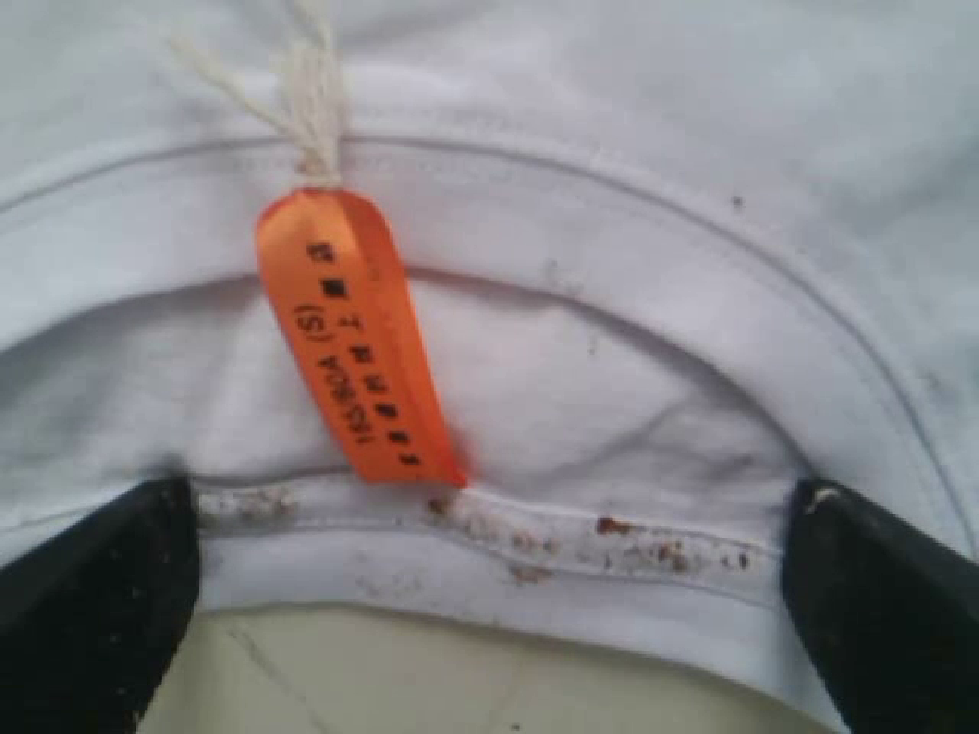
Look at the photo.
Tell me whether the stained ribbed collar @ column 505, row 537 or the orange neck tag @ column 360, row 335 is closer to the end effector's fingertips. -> The stained ribbed collar is nearest.
